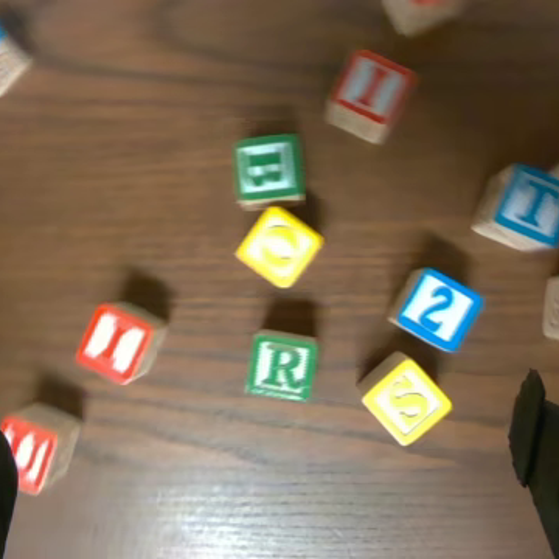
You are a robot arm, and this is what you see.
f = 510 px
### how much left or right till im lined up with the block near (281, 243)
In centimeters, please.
Right by 1.3 centimeters.

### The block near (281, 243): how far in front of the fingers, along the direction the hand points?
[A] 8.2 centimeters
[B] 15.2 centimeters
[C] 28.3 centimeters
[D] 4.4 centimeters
B

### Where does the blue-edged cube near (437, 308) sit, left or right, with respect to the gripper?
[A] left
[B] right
B

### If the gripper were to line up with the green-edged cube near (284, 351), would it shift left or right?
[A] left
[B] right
B

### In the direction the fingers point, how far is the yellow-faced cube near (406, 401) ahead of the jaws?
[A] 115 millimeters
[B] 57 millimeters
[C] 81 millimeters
A

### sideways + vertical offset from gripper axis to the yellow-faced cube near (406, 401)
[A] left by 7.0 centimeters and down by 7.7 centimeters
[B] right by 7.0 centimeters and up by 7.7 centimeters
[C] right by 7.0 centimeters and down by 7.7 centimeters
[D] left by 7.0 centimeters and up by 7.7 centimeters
C

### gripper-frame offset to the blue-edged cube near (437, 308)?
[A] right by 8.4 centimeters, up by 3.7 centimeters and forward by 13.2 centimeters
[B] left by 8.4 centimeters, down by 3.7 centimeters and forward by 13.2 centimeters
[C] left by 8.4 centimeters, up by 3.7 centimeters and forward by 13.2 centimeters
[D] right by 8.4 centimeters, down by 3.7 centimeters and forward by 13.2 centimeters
D

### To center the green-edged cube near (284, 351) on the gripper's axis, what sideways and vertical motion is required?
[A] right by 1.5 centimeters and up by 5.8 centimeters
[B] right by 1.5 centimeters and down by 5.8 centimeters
B

